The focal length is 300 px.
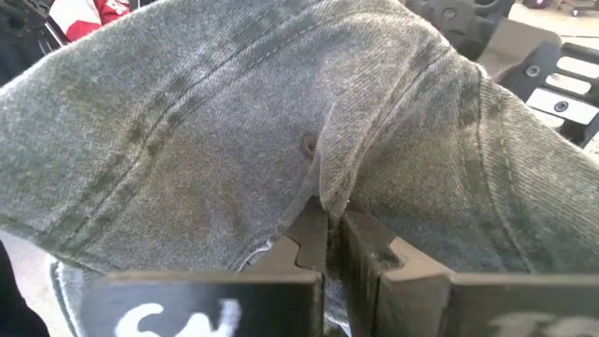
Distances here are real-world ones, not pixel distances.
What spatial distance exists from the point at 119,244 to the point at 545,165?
0.148m

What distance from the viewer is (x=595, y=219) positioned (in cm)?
9.4

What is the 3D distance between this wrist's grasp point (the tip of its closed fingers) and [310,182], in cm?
1.5

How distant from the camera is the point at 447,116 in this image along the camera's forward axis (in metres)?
0.103

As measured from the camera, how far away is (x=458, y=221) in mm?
107

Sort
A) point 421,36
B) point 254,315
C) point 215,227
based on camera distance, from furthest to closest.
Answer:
1. point 215,227
2. point 421,36
3. point 254,315

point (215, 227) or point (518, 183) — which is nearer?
point (518, 183)

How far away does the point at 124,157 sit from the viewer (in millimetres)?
110

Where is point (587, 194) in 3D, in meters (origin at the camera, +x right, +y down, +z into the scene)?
(0.091, 0.008, 0.095)

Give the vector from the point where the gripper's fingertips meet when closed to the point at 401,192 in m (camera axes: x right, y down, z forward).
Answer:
(0.027, -0.010, 0.000)

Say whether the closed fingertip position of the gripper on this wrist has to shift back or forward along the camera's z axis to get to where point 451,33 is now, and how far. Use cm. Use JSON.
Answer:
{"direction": "forward", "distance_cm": 6.8}

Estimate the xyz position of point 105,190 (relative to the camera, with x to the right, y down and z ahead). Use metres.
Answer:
(-0.070, 0.008, 0.109)

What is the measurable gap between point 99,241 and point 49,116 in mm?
47

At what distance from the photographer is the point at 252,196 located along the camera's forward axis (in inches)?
4.68

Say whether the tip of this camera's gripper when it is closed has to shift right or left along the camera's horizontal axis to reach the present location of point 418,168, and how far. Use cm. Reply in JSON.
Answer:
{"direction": "right", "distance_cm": 3.2}

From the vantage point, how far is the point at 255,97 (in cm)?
11.0

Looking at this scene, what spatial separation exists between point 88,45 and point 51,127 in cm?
3.2

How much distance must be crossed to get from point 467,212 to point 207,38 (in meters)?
0.110

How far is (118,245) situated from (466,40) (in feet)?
0.670

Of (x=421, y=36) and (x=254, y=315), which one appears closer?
(x=254, y=315)

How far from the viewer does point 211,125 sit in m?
0.113

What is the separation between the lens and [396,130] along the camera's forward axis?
0.339 feet

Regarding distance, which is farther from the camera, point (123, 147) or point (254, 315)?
point (123, 147)

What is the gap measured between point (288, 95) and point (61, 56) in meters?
0.082

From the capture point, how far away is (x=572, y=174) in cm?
9.6

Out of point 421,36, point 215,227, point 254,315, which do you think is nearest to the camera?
point 254,315

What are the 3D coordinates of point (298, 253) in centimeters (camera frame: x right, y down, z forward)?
(0.0, 1.9, 6.7)
